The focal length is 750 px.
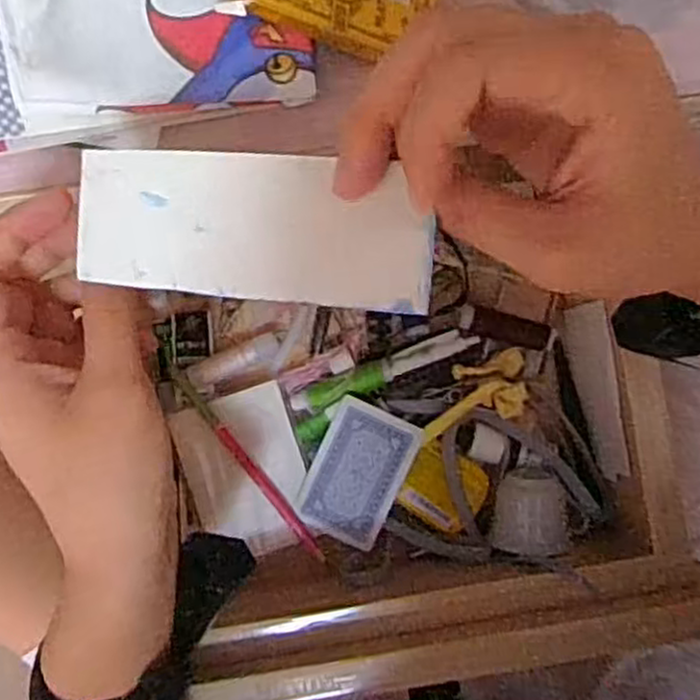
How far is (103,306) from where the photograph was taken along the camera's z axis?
273mm

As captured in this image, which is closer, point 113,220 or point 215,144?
point 113,220

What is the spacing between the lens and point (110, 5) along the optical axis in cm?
32.9

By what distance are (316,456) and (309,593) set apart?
84 millimetres

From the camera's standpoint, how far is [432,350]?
0.487 meters

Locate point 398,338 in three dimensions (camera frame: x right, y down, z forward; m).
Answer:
(0.032, -0.007, 0.488)

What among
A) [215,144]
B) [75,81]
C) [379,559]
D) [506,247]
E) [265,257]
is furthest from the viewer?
[379,559]

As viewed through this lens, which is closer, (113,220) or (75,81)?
(113,220)

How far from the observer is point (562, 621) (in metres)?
0.448

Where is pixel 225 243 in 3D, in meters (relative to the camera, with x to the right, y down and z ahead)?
(-0.042, -0.036, 0.252)

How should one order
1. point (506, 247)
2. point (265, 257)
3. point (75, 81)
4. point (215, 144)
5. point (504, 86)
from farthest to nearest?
point (215, 144)
point (75, 81)
point (265, 257)
point (506, 247)
point (504, 86)

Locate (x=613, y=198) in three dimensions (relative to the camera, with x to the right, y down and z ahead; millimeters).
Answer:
(77, -44, 217)

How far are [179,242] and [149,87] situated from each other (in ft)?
0.362

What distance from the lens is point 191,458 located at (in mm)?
486

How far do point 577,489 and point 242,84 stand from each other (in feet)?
1.009

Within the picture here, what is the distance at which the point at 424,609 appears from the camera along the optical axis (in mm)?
464

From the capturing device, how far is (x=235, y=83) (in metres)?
0.341

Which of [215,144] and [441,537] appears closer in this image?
[215,144]

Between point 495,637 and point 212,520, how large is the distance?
0.193 metres

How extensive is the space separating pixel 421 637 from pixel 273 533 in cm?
11.3

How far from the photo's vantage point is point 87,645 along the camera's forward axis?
0.282 meters

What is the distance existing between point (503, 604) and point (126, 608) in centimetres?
26.0

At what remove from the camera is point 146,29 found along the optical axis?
0.333 m
